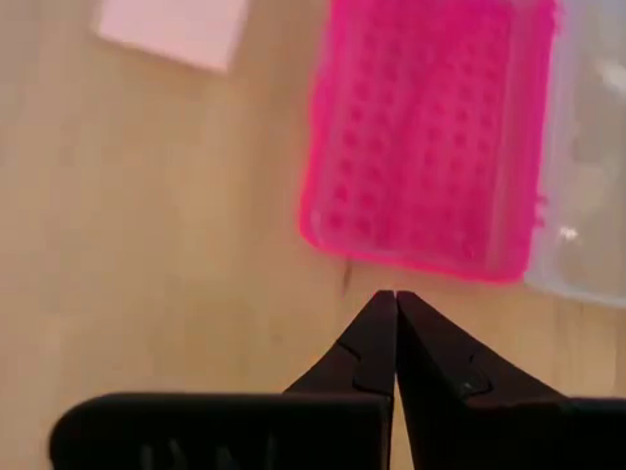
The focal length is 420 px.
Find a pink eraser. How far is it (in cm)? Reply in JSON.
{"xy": [185, 30], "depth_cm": 24.6}
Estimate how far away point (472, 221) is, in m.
0.267
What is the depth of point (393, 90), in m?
0.266
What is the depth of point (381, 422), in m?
0.036
